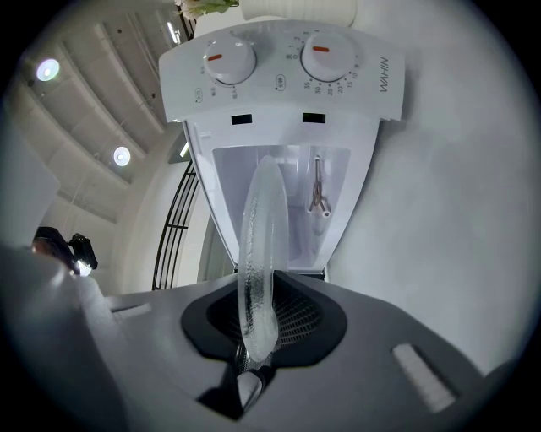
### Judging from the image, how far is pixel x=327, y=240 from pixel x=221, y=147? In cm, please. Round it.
24

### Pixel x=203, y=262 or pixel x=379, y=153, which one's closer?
pixel x=379, y=153

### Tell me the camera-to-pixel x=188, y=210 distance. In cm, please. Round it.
278

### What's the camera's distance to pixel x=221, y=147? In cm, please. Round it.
14

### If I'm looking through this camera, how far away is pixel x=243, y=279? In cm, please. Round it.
8

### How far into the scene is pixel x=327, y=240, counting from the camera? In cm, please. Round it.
24

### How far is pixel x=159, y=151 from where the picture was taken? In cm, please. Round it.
342

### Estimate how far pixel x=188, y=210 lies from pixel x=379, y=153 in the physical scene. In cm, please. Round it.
339

